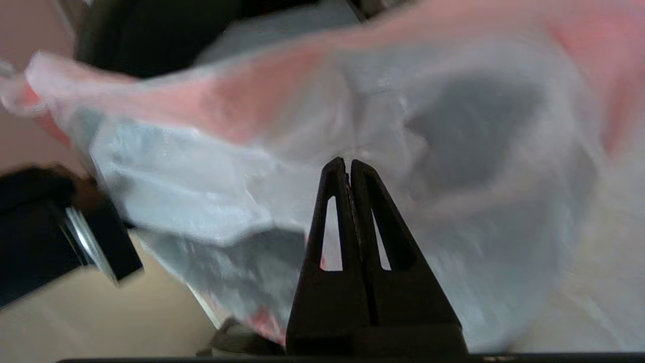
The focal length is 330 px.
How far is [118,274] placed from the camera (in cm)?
18.6

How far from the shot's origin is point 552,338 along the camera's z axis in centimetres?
50.8

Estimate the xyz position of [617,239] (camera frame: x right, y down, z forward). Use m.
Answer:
(0.349, 0.068, 0.382)

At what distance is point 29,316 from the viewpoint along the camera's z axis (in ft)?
2.896

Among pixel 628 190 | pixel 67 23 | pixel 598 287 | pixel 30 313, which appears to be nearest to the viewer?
pixel 628 190

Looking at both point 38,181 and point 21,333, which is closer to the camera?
point 38,181

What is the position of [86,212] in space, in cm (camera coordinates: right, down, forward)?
(-12.6, 1.6, 17.2)

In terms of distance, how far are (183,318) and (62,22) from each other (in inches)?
33.75

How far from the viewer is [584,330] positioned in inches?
18.68

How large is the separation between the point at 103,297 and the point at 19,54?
27.41 inches

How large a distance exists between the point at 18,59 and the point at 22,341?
2.715ft

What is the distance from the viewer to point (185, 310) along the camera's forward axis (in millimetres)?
1028

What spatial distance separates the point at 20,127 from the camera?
1.644ft

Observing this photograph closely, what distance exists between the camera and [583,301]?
0.449 meters

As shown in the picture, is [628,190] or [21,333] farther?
[21,333]

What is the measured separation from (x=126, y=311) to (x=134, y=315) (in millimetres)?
29

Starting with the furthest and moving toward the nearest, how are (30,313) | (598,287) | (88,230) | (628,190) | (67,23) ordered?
(30,313)
(67,23)
(598,287)
(628,190)
(88,230)

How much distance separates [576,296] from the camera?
0.450 m

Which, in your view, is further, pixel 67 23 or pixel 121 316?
pixel 121 316

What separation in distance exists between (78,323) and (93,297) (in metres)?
0.092

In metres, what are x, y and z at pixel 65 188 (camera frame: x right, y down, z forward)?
(-0.153, 0.004, 0.191)

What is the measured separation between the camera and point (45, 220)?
0.183 metres

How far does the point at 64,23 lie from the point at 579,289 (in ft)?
2.891
